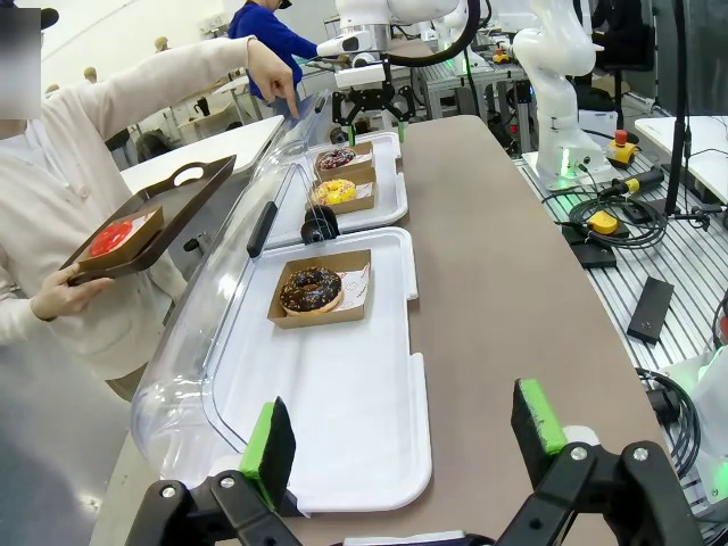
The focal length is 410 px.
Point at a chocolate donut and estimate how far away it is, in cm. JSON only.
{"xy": [312, 290], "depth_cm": 58.8}
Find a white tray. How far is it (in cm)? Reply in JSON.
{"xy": [347, 380], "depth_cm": 48.3}
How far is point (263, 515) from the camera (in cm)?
7.9
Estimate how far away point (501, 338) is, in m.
0.481
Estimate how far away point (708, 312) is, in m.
0.558
